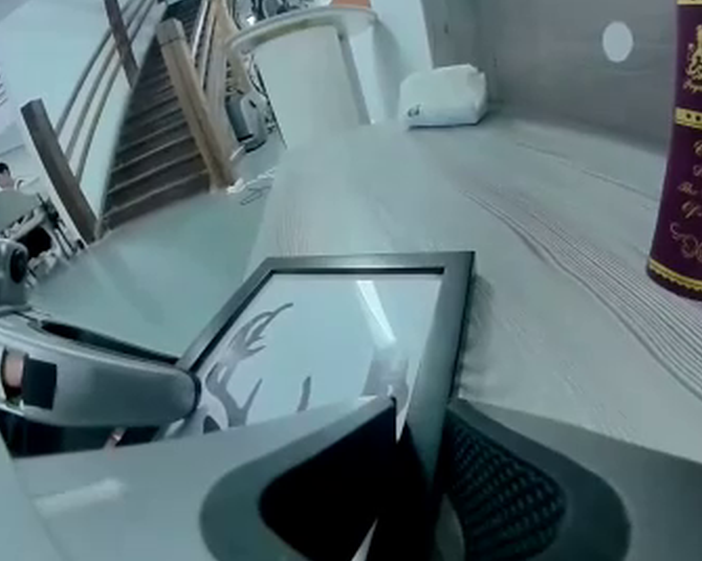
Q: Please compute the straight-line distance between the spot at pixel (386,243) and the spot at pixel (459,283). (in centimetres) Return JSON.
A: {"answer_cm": 9.1}
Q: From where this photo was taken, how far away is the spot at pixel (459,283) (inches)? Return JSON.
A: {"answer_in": 5.9}
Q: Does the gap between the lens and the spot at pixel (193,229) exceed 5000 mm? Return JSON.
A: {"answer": false}
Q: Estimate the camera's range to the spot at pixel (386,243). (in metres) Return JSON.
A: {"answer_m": 0.232}
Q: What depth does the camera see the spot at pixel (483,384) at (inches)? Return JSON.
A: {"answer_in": 4.8}
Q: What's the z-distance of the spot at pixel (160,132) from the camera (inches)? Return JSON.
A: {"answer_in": 109.7}
